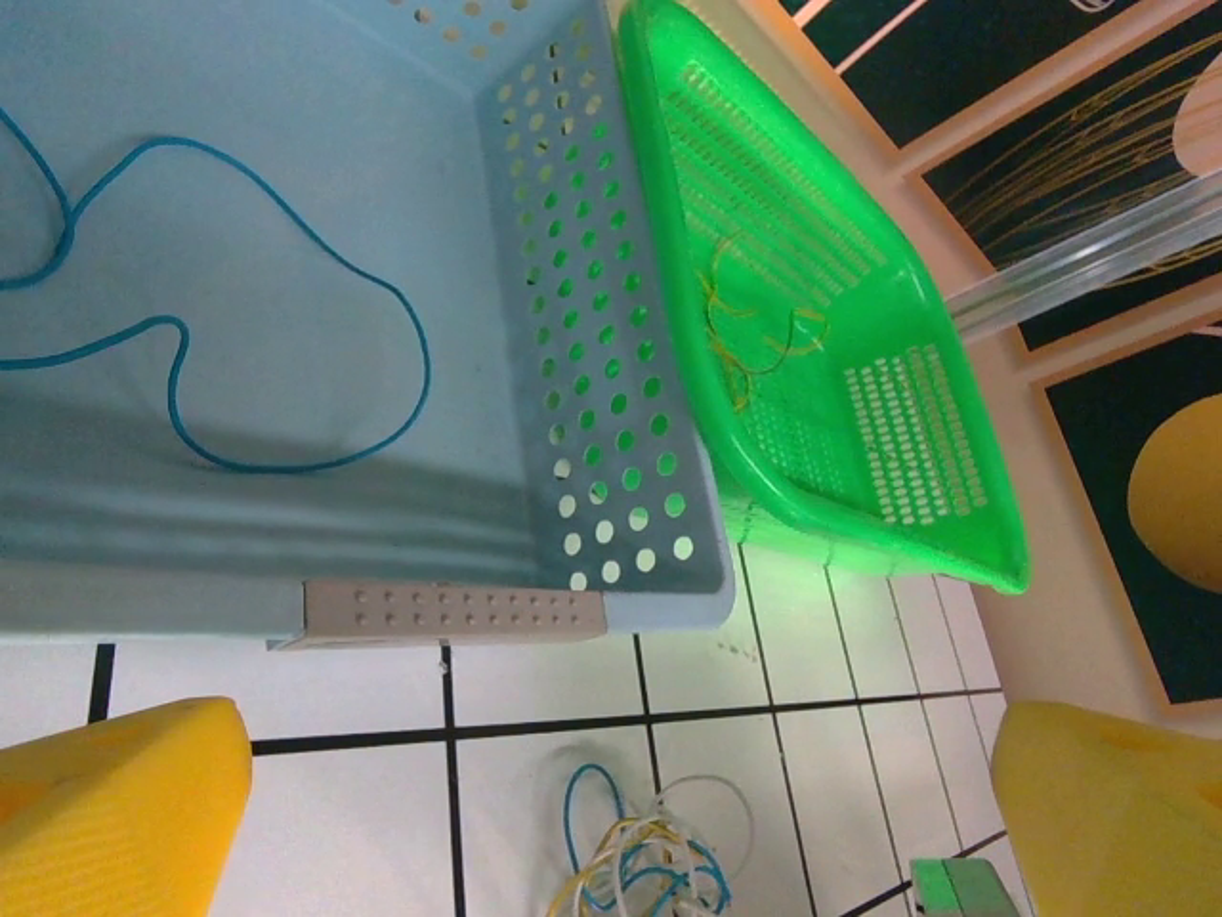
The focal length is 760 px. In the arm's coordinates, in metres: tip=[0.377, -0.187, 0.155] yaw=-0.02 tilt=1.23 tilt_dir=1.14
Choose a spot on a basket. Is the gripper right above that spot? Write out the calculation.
Basket: at (611, 440)
Spot straight below the gripper: (160, 836)
Error right in the picture ≈ 0.096 m
Error up in the picture ≈ 0.137 m
Picture right, in the arm's axes = (cos(yaw), sin(yaw)) = (cos(-0.02), sin(-0.02)) = (1.000, -0.020)
Picture up, in the arm's axes = (-sin(yaw), cos(yaw)) = (0.020, 1.000)
Move = error right · picture right + error up · picture up = 0.096 · (1.000, -0.020) + 0.137 · (0.020, 1.000) = (0.099, 0.135) m
Goal = tip + move = (0.377, -0.187) + (0.099, 0.135) = (0.476, -0.052) m
Length of the move = √(0.099² + 0.135²) = 0.167 m
Lined up (within 0.02 m)? 0.167 ≥ 0.02, so no
